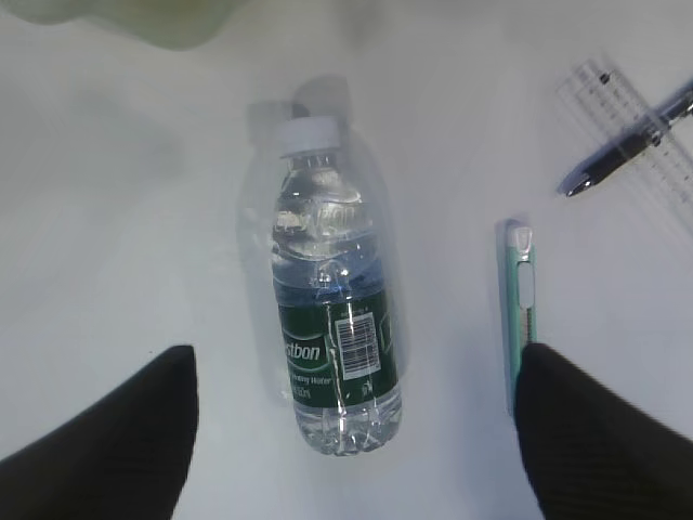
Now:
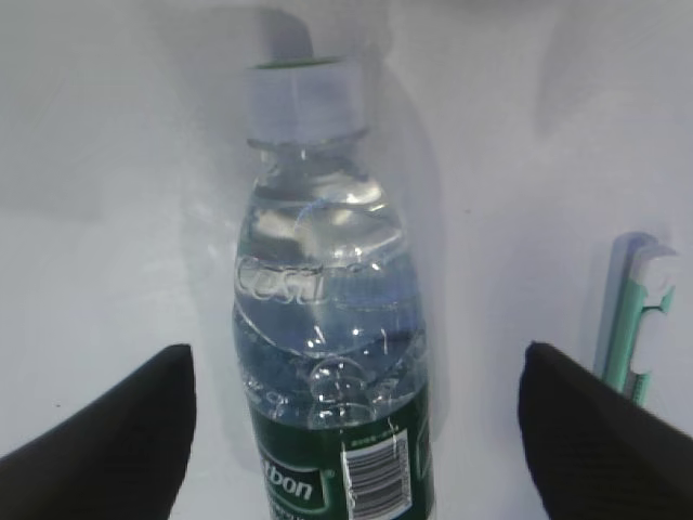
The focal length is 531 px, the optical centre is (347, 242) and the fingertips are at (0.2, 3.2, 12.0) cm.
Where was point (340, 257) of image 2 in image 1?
[329, 204]
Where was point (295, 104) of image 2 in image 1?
[303, 132]
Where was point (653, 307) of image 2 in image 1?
[524, 261]
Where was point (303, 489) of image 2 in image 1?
[314, 352]
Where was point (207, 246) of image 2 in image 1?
[252, 235]
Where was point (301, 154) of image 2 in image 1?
[308, 162]
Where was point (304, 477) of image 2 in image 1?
[315, 342]
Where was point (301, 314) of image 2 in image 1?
[310, 235]
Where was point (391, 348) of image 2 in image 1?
[361, 257]
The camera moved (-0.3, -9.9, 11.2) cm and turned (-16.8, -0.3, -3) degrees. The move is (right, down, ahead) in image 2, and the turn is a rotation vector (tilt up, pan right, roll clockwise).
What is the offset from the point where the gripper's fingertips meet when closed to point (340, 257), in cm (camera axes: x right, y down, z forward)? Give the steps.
Same point in image 1: (329, 204)
Lens distortion: small
With the camera's turn undone = (329, 204) rotated by (16.8, 0.3, 3) degrees = (337, 38)
Shift in y = 38 - 257 = -219 px
Pixels from centre = 38 - 242 = -204 px
Depth = (focal length * move down - pixels from centre * move ahead) / shift = (531 * (-9.9) - (-204) * 11.2) / (-219) = (-5256.9 - (-2284.8)) / (-219) = -2972.1 / (-219) = 13.6 cm
Right of the camera = (x - centre x) * depth / focal length = (340 - 347) * 13.6 / 531 = -0.2 cm
Down from the camera = (y - centre y) * depth / focal length = (257 - 242) * 13.6 / 531 = 0.4 cm
From the fingertips = (right, down, depth) - fingertips = (-0.2, 0.4, 13.6) - (0.2, 3.2, 12.0) = (-0.4, -2.8, 1.6) cm
If I closed now, would that point be between the fingertips? no
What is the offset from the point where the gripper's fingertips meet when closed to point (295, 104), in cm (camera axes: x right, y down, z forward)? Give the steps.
Same point in image 1: (303, 132)
Lens distortion: small
With the camera's turn undone = (303, 132) rotated by (16.8, 0.3, 3) degrees = (312, -49)
Shift in y = -49 - 104 = -153 px
Pixels from centre = -49 - 242 = -291 px
Depth = (focal length * move down - pixels from centre * move ahead) / shift = (531 * (-9.9) - (-291) * 11.2) / (-153) = (-5256.9 - (-3259.2)) / (-153) = -1997.7 / (-153) = 13.1 cm
Right of the camera = (x - centre x) * depth / focal length = (295 - 347) * 13.1 / 531 = -1.3 cm
Down from the camera = (y - centre y) * depth / focal length = (104 - 242) * 13.1 / 531 = -3.4 cm
From the fingertips = (right, down, depth) - fingertips = (-1.3, -3.4, 13.1) - (0.2, 3.2, 12.0) = (-1.5, -6.6, 1.1) cm
If I closed now, would that point be between the fingertips? no
